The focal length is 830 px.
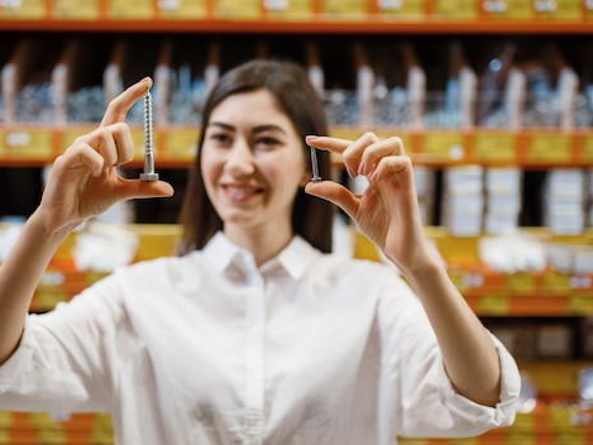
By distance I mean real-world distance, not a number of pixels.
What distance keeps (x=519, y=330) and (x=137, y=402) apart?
1514 millimetres

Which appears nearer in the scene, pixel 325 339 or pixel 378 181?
pixel 378 181

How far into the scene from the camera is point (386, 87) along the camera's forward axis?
8.17 ft

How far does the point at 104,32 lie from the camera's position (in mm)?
2656

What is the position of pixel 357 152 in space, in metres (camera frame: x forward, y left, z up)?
(1.17, -0.08, 0.10)

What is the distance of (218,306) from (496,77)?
1.41m

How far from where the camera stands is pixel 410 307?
141 cm

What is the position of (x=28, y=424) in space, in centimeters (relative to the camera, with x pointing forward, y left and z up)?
(231, 76, -58)

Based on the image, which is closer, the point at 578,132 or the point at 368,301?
the point at 368,301

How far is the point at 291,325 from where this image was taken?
4.84 feet

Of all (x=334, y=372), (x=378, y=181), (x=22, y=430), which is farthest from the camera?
(x=22, y=430)

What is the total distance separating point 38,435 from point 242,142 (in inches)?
51.6

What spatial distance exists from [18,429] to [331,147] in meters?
1.56

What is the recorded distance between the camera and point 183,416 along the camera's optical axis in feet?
4.59

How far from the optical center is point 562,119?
7.91ft

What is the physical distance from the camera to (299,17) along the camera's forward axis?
2290mm

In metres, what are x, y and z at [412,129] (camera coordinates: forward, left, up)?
(2.36, -0.33, 0.26)

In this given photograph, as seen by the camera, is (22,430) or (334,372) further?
(22,430)

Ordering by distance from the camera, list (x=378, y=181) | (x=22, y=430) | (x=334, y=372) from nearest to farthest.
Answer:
1. (x=378, y=181)
2. (x=334, y=372)
3. (x=22, y=430)

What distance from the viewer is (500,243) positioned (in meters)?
2.46

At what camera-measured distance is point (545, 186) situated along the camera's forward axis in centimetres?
253

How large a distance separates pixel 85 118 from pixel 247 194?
112 cm

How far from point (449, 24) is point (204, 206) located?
41.7 inches
